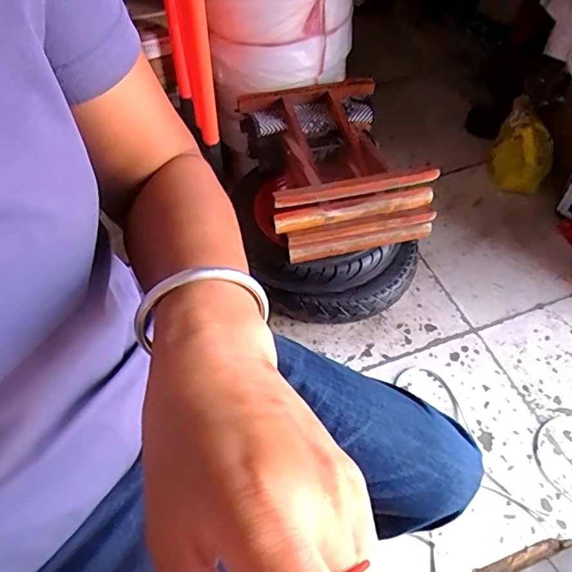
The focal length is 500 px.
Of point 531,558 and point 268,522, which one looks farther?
point 531,558

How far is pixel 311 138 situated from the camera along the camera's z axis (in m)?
1.125

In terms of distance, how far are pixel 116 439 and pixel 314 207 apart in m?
0.667

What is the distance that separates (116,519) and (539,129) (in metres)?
1.383

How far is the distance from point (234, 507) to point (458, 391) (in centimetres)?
103.2

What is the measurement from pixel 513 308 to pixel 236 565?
1.207 meters

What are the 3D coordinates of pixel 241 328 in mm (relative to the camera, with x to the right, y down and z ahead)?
(-19, 18, 210)

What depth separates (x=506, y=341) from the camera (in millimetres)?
1149

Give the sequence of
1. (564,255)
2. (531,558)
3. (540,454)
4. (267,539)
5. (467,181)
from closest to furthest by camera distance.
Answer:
(267,539)
(531,558)
(540,454)
(564,255)
(467,181)

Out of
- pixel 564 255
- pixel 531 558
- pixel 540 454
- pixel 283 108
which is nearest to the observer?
pixel 531 558

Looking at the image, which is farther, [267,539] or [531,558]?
[531,558]

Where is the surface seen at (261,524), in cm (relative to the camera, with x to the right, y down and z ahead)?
(-0.6, 6.0, 12.5)

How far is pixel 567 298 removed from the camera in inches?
47.39

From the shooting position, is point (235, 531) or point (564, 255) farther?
point (564, 255)

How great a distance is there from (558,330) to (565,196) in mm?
453

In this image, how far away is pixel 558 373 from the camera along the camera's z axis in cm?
109.0

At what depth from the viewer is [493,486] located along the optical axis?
953 mm

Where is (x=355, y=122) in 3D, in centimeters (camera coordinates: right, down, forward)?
(15.3, -36.3, 110.7)

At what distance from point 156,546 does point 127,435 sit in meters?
0.209

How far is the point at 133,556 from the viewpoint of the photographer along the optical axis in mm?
366

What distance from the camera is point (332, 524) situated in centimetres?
13.9

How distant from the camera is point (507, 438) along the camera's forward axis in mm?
1006

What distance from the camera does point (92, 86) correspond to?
27.3cm
